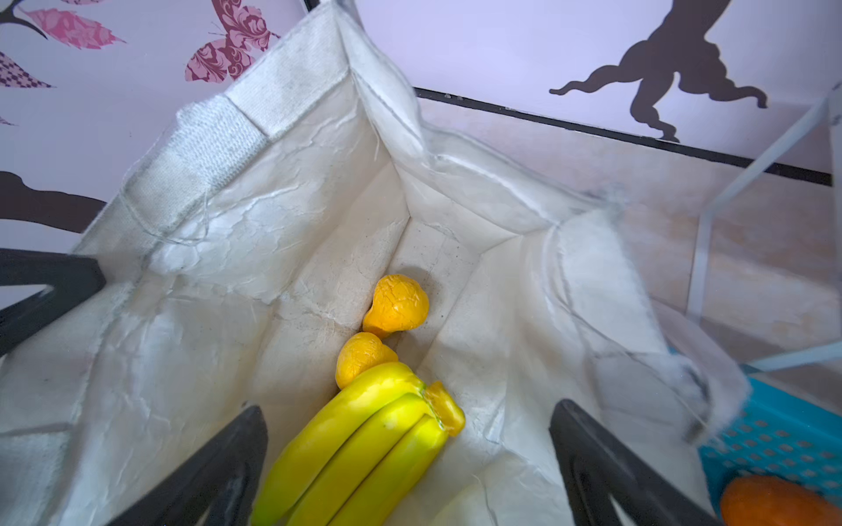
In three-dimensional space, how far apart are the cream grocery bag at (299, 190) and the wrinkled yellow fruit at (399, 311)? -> 17.6 centimetres
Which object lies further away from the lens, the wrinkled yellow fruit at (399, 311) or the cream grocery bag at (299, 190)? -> the wrinkled yellow fruit
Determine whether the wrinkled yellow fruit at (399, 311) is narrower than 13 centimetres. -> yes
